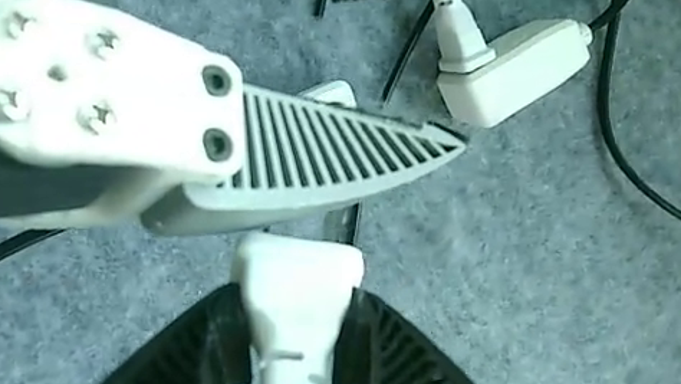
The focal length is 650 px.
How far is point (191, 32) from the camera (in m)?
0.227
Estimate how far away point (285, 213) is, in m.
0.129
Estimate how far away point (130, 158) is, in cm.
10.1
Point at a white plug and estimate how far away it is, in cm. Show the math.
Position in the image: (540, 53)
Edges: (450, 110), (586, 28)
Apparent size = sqrt((586 - 450)**2 + (110 - 28)**2) = 159 px
Physical size ~ 6.0 cm
Depth = focal length * physical size / apparent size = 650 * 6.0 / 159 = 24.5 cm
